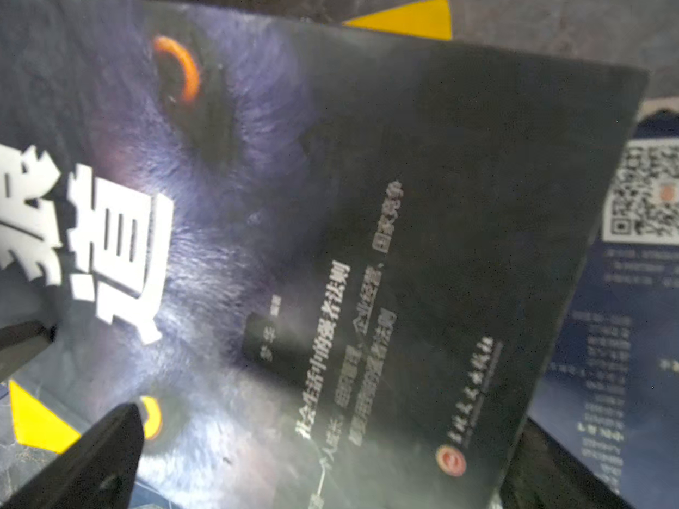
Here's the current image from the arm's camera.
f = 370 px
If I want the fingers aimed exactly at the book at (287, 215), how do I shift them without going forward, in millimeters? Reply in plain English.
Jog 5 mm to the left and 47 mm up.
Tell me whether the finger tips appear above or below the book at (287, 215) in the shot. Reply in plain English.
The finger tips appear below the book at (287, 215) in the shot.
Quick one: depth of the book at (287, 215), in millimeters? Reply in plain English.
Roughly 90 mm.
